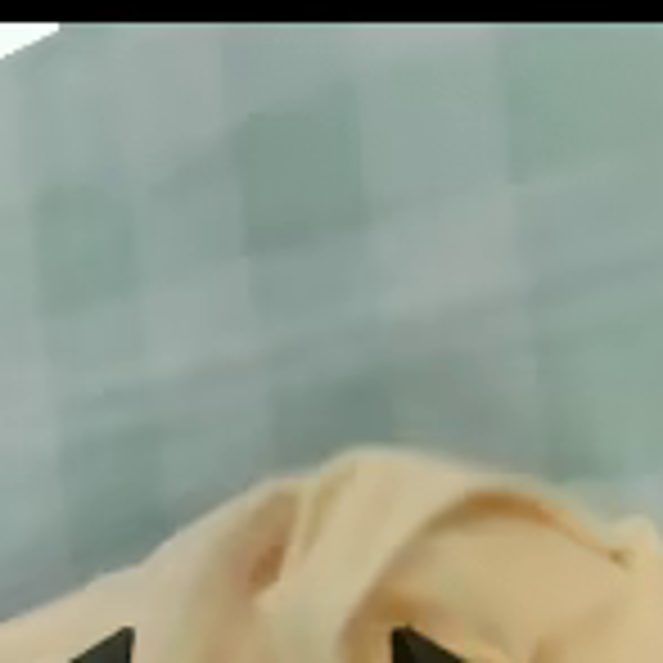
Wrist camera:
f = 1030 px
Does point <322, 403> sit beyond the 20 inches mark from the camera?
No
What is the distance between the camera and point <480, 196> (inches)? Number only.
10.9
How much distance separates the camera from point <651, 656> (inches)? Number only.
9.6
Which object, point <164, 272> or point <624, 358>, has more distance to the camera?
point <164, 272>
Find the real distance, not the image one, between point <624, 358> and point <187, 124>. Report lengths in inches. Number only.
5.7
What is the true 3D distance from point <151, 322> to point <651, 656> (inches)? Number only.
6.6
